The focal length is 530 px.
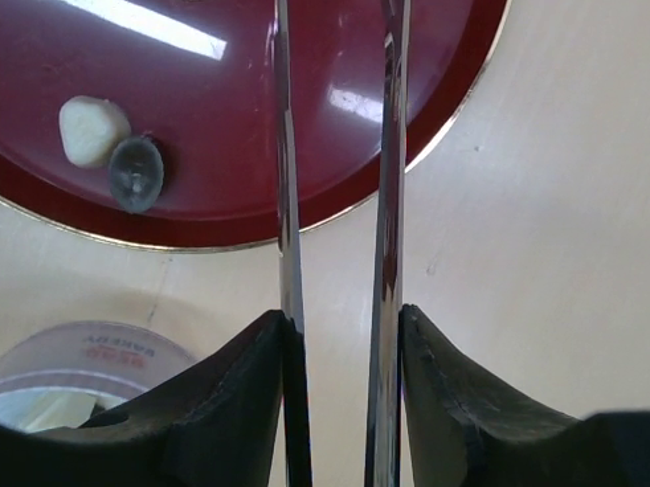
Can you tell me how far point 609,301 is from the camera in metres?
0.323

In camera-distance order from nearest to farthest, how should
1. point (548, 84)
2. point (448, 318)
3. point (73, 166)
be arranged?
point (73, 166), point (548, 84), point (448, 318)

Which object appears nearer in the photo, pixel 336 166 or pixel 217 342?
pixel 336 166

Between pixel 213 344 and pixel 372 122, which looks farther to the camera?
pixel 213 344

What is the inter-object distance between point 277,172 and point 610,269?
216mm

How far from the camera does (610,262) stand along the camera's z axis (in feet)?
1.035

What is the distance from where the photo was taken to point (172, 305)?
0.954ft

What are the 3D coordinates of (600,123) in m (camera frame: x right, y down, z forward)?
(0.158, -0.069, 0.290)

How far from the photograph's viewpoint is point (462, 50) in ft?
0.858

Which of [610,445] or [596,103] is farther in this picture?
[596,103]

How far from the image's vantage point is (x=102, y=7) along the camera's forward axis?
0.244 meters

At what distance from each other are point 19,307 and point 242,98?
160 millimetres

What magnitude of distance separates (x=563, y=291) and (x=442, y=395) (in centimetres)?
26.8

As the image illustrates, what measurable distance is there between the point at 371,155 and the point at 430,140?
0.116 ft

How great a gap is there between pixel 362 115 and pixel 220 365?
196 millimetres

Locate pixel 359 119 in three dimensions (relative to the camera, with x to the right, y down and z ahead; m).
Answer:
(0.018, -0.064, 0.271)

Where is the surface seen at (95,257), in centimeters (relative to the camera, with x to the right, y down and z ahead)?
(-11.8, 0.7, 27.9)

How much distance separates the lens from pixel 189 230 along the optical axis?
0.266 metres

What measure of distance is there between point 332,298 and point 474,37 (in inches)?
6.18

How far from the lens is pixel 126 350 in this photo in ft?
0.881

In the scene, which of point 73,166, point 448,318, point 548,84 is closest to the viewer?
point 73,166

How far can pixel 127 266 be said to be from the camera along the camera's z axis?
282mm

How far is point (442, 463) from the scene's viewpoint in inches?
2.72
